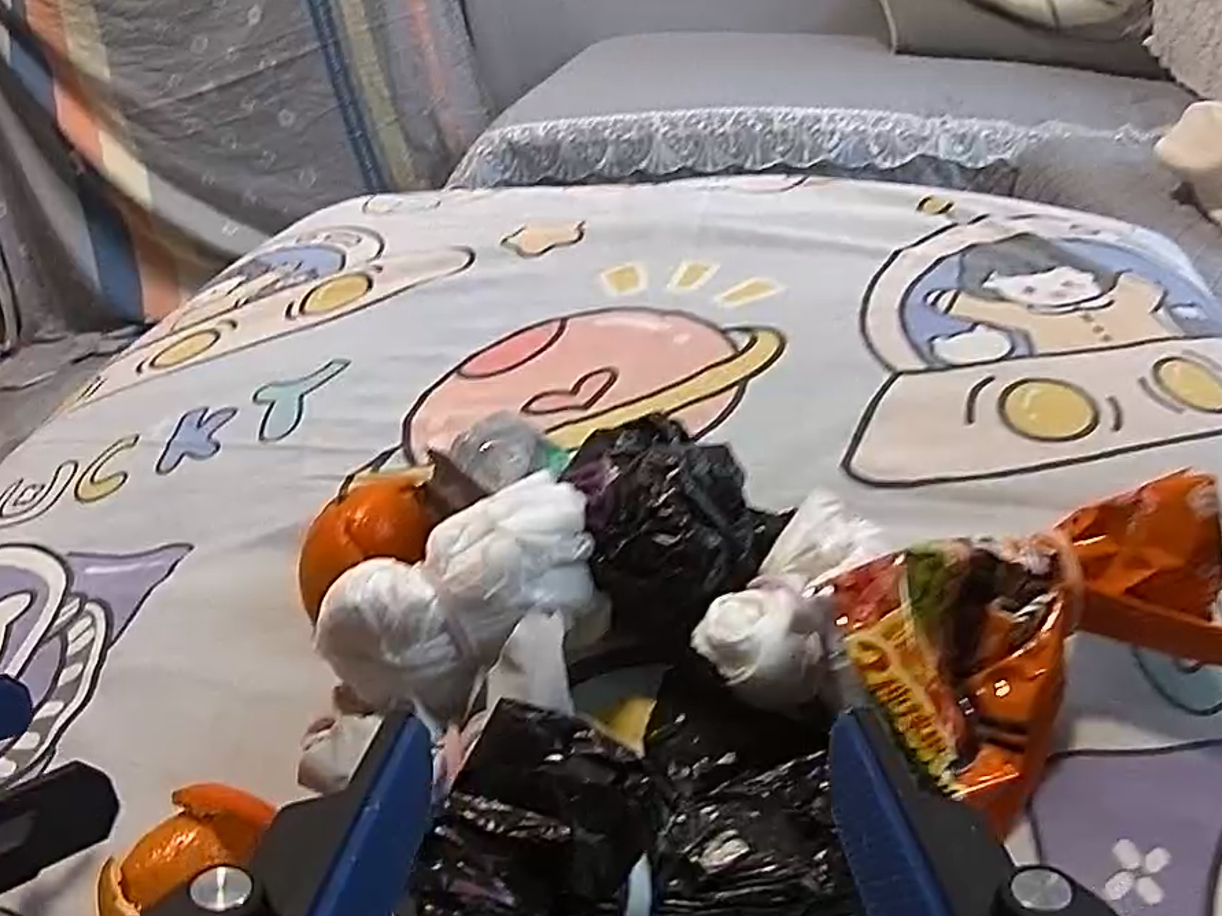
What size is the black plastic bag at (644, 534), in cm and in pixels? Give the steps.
Real span ~ 5.7 cm
Opposite edges: (598, 584), (727, 447)
Span in the image = sqrt((727 - 598)**2 + (584 - 447)**2) = 188 px
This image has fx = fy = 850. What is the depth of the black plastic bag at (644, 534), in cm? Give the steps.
Depth = focal length * real span / span in the image = 850 * 5.7 / 188 = 25.8 cm
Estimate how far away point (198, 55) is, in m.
1.654
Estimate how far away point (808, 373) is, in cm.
37.8
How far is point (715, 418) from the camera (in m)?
0.359
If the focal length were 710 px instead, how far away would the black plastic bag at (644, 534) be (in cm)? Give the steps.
Depth = focal length * real span / span in the image = 710 * 5.7 / 188 = 21.5 cm
